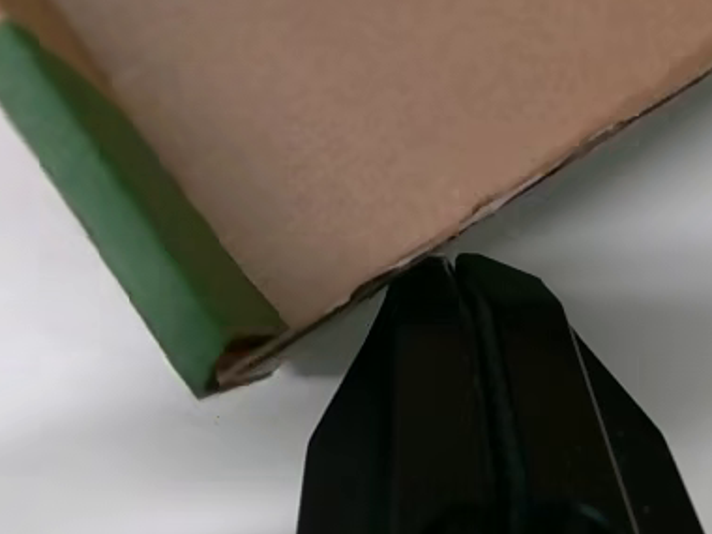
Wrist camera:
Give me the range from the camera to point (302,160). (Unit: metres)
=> 0.109 metres or so.
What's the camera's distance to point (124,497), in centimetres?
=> 11.2 centimetres from the camera.
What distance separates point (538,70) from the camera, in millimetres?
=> Approximately 111 millimetres.
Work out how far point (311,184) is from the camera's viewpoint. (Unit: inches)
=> That's 4.3 inches.
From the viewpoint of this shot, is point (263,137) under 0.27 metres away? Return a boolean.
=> True
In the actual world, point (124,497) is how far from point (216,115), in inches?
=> That's roughly 2.3 inches.
